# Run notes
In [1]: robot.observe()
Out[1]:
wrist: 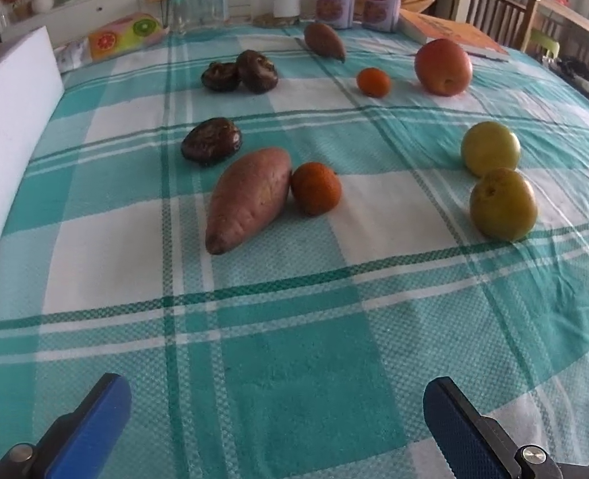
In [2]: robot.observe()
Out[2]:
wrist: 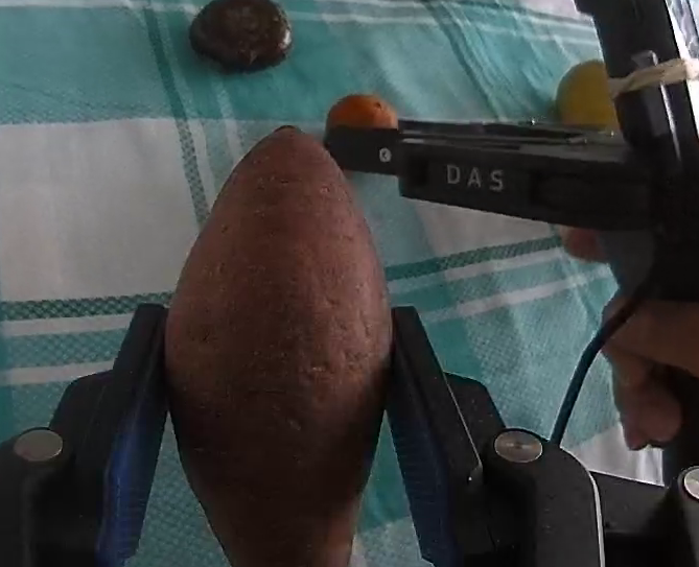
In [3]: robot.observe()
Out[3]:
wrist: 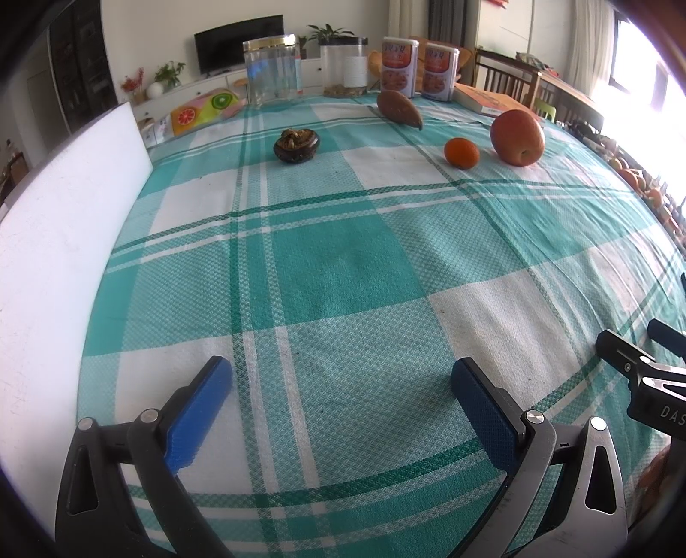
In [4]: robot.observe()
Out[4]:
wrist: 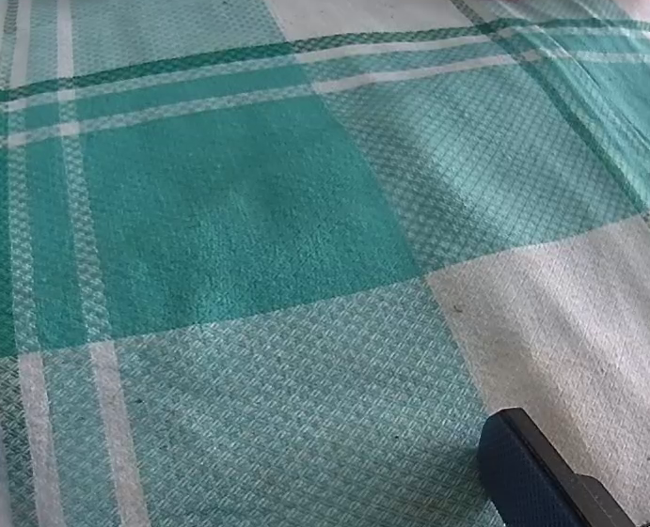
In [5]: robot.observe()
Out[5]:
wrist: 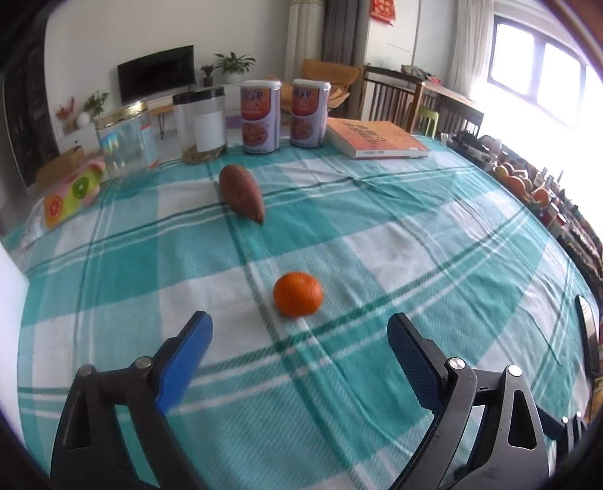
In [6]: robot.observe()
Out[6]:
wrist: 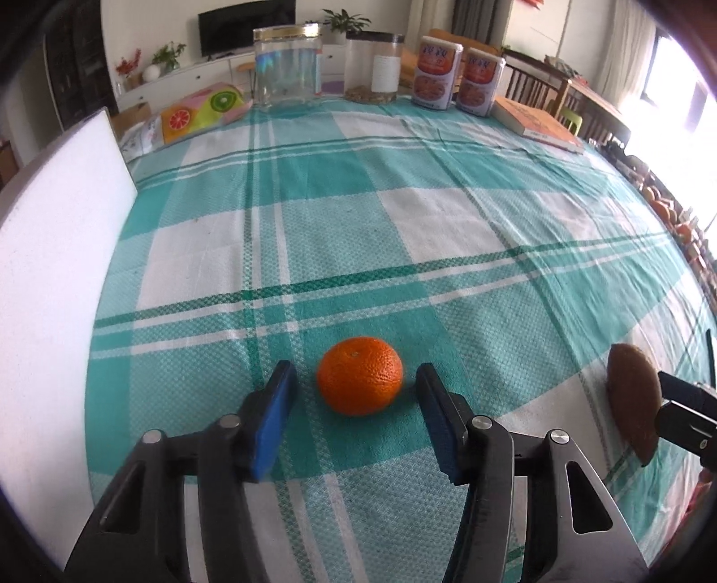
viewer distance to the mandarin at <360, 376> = 9.9cm.
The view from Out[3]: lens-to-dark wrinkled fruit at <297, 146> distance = 20.5cm.
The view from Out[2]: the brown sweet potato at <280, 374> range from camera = 9.8cm.
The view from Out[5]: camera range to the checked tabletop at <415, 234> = 23.8cm.
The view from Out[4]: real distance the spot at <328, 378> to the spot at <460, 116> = 9.7cm.
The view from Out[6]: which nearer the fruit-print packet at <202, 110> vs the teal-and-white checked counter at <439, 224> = The teal-and-white checked counter.
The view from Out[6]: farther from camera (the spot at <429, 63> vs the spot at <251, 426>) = The spot at <429, 63>.
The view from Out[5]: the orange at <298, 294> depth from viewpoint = 15.3cm.
